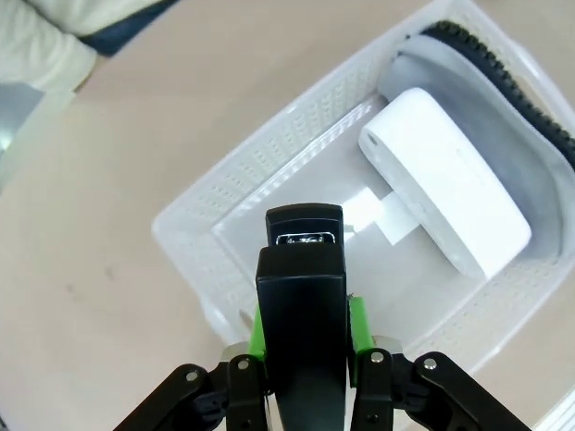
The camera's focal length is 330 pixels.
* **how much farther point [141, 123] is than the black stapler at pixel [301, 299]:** 189 millimetres
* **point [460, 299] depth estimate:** 256 millimetres
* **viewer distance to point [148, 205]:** 290 millimetres
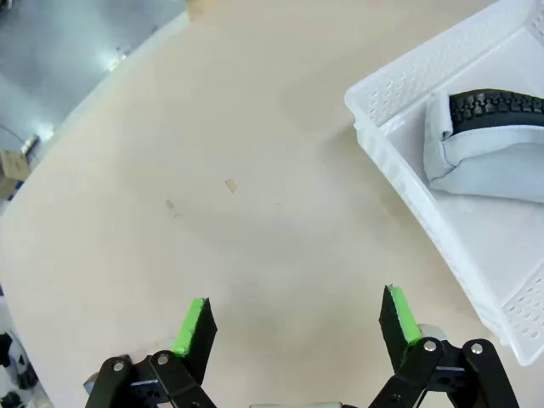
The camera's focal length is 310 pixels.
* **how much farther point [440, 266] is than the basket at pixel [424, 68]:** 32 millimetres
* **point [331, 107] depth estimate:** 252 millimetres
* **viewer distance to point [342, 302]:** 235 millimetres
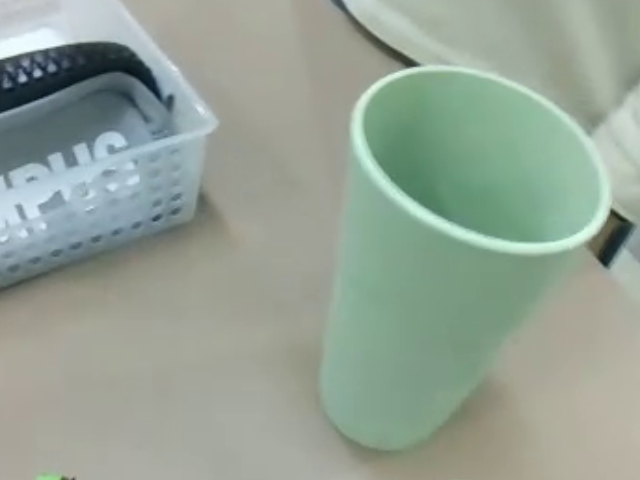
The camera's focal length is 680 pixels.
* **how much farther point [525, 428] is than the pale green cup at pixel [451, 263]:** 104 millimetres
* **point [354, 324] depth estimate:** 245 millimetres
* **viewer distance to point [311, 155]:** 412 millimetres
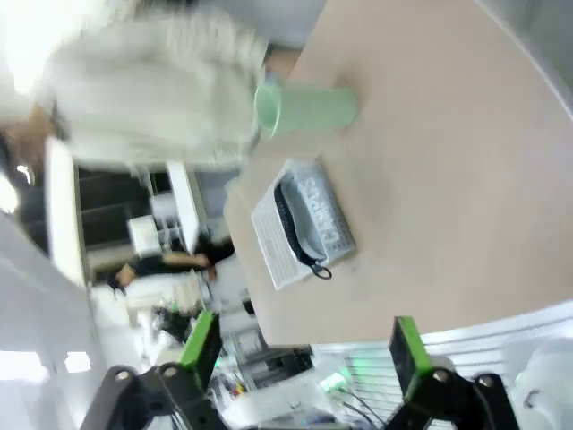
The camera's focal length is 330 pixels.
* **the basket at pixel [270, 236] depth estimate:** 780 millimetres
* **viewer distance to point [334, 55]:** 512 millimetres
